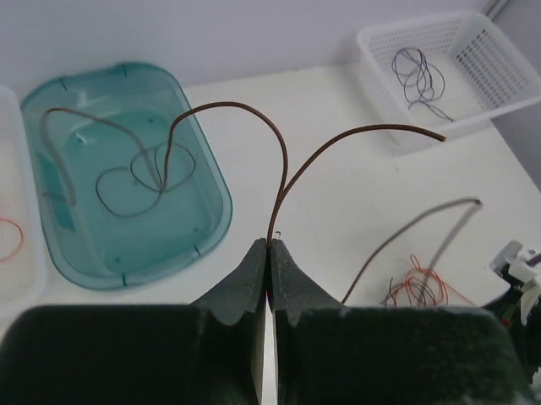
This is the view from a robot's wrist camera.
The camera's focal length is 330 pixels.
How far into the scene is point (158, 272), counting from the camera (cm)? Just the number.
44.1

Which is closer: point (18, 309), point (401, 170)?
point (18, 309)

How far does point (356, 237) lie from the point of view of this shot (cm)? Just the number.
58.8

